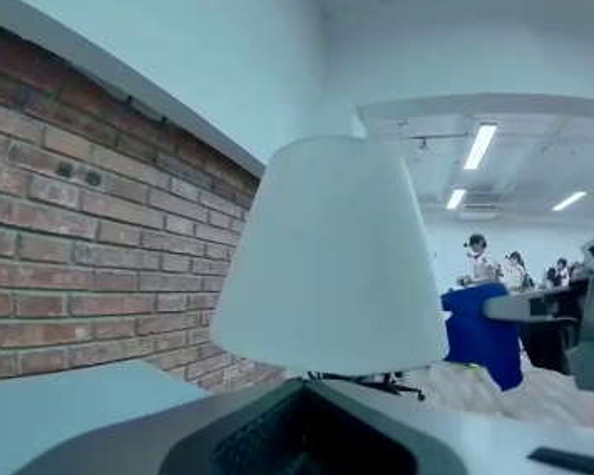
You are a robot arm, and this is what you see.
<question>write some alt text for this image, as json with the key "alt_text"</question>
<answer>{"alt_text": "wrist camera view of a white lampshade-like object beside a red brick wall, with people in a brightly lit room behind"}</answer>
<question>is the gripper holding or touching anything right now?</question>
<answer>there's a white lampshade-like object right in front of it, but it's not clear from this view whether it's being held or touched.</answer>
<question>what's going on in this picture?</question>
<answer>a big white tapered shade fills the middle of the view, with a brick wall on the left and a bright room with a few people in the background on the right.</answer>
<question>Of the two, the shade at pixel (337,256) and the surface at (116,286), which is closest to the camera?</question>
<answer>The shade at pixel (337,256)</answer>
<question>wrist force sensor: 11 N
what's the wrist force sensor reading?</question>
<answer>the wrist force sensor reads 11 N.</answer>
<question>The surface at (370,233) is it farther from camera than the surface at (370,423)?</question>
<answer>Yes</answer>
